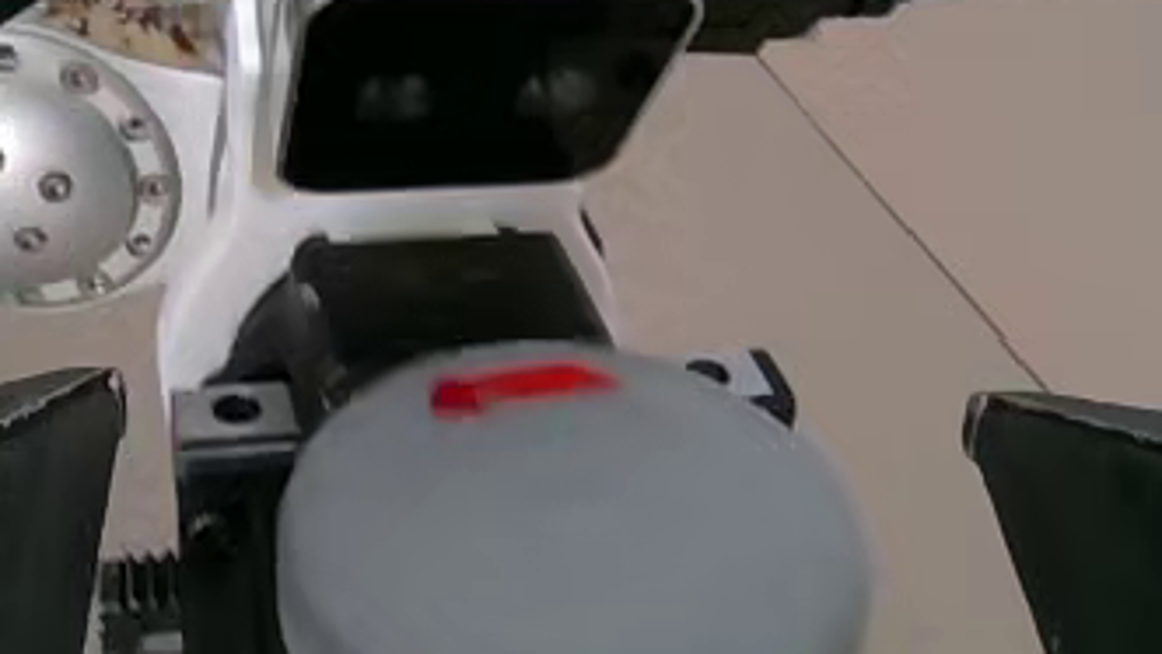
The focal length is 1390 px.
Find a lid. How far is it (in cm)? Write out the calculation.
Location: (572, 561)
Opposite edges: (281, 580), (866, 580)
Apparent size = 866 − 281 = 585 px
True size ≈ 4.2 cm
Distance = focal length × true size ÷ apparent size = 1390 × 4.2 ÷ 585 = 10.0 cm
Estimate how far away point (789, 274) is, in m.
0.503
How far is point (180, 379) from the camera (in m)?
0.197
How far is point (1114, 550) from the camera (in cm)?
8.6
